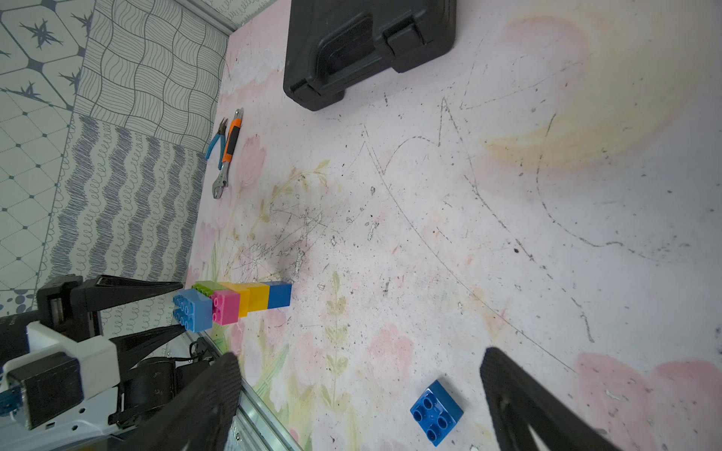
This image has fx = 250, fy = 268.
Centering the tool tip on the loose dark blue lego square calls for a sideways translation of 6.7 cm right.
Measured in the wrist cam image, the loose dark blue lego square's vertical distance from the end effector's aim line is 15.1 cm down.
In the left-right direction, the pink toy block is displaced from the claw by 15.0 cm left.
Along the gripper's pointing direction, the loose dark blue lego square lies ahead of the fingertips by 6.6 cm.
